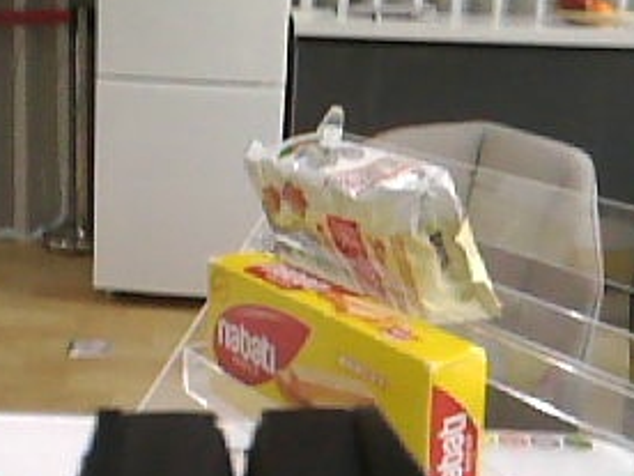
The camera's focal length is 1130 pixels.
Which is the more faraway one, pixel (205, 378) or pixel (212, 467)? Format: JSON
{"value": "pixel (205, 378)"}

Does pixel (3, 444) lie farther from the camera than pixel (377, 316)? Format: JSON
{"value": true}

Please tell me the depth of pixel (476, 327) as seen from the camera. I need it in millimetres. Format: JSON
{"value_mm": 605}

Is the gap between the camera and pixel (221, 440) smaller than 180 mm? Format: JSON
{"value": true}

Find the depth of pixel (299, 336). I need it in millimetres. Format: JSON
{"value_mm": 614}

how far away is pixel (3, 444) from pixel (299, 336)
I need it in millimetres. Format: JSON
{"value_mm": 417}

Length of the straight line joining pixel (212, 467) and pixel (377, 316)? I need it in millimetres. Format: JSON
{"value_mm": 489}

